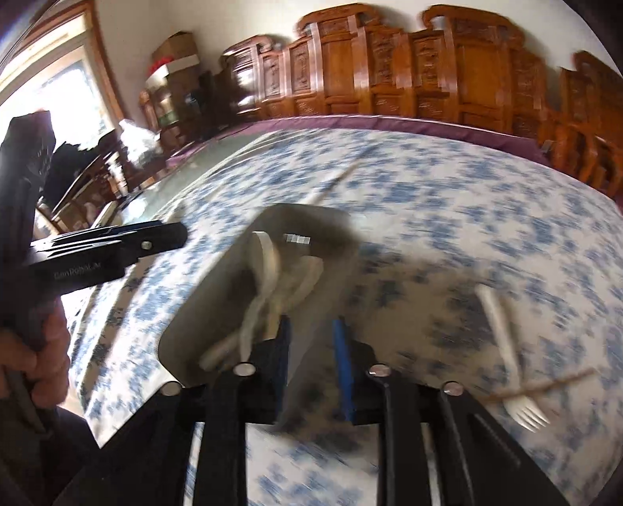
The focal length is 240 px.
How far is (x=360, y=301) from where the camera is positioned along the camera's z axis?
227 millimetres

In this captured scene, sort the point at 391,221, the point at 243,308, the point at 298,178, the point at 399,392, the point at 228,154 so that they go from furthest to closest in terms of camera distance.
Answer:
1. the point at 228,154
2. the point at 298,178
3. the point at 391,221
4. the point at 243,308
5. the point at 399,392

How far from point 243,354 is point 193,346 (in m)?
0.054

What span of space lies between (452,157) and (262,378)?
1.648ft

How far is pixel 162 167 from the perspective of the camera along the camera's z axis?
4.747ft

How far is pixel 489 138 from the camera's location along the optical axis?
710 millimetres

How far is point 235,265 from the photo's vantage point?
247 millimetres

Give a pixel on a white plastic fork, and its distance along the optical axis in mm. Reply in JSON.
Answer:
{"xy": [507, 353], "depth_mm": 149}

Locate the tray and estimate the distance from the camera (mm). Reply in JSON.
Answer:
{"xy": [218, 314], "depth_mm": 233}

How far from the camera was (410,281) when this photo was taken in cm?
23.0

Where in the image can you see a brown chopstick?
[550,385]

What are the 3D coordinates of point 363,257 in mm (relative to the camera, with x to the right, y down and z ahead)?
(57, 5, 265)

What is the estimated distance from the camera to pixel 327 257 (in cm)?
27.2

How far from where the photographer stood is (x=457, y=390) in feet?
0.200

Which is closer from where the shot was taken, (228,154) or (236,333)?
(236,333)

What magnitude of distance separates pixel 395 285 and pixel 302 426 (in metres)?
0.158

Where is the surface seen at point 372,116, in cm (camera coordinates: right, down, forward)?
(29.4, -66.8, 103.2)

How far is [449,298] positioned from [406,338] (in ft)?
0.204

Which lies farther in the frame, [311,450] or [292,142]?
[292,142]

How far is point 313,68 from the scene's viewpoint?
1.094 m
